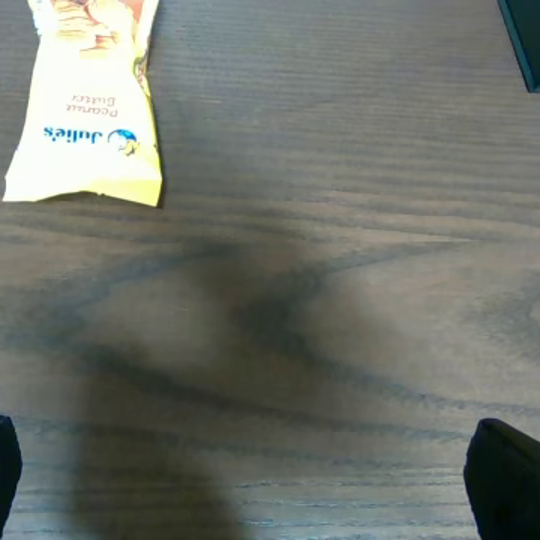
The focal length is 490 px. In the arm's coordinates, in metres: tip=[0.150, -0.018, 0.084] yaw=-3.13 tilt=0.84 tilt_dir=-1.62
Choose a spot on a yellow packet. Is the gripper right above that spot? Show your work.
Yellow packet: pixel (87, 150)
Spot straight below the gripper: (217, 454)
Gap right in the picture ≈ -0.059 m
Gap up in the picture ≈ 0.120 m
Picture right, in the arm's axes = (cos(yaw), sin(yaw)) = (cos(-3.13), sin(-3.13)) = (-1.000, -0.012)
Picture up, in the arm's axes = (-sin(yaw), cos(yaw)) = (0.012, -1.000)
Move = gap right × picture right + gap up × picture up = -0.059 × (-1.000, -0.012) + 0.120 × (0.012, -1.000) = (0.060, -0.119) m
New position = tip + move = (0.150, -0.018) + (0.060, -0.119) = (0.210, -0.137) m
Length of the move = √(0.060² + (-0.119)²) = 0.133 m
Lined up (within 0.02 m)? 0.133 ≥ 0.02, so no
